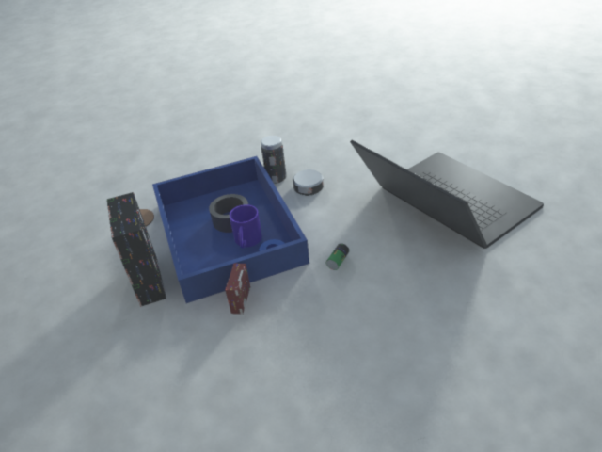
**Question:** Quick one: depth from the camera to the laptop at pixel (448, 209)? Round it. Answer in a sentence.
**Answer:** Relative to the camera, the laptop at pixel (448, 209) sits at a depth of 1.2 meters.

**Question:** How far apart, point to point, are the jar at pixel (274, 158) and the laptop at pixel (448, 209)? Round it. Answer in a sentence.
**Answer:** The actual distance between the jar at pixel (274, 158) and the laptop at pixel (448, 209) is close to 0.5 meters.

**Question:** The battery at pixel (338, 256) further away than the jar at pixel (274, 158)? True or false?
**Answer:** False.

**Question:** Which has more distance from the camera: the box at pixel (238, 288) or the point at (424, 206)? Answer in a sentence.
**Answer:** Out of the point at (424, 206) and the box at pixel (238, 288), the one further from the camera is the point at (424, 206).

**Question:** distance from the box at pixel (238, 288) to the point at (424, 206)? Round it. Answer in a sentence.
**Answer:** distance from the box at pixel (238, 288) to the point at (424, 206) is roughly 0.5 meters

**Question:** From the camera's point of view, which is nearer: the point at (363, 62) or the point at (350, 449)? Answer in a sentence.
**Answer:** In the depth comparison of the point at (363, 62) and the point at (350, 449), the closer one is the point at (350, 449).

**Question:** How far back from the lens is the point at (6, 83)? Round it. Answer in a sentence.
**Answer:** The z-distance from the camera to the point at (6, 83) is 2.2 meters.

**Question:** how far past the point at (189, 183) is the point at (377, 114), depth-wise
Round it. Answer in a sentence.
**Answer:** Along the optical axis, the point at (377, 114) is offset behind the point at (189, 183) by 0.3 meters.

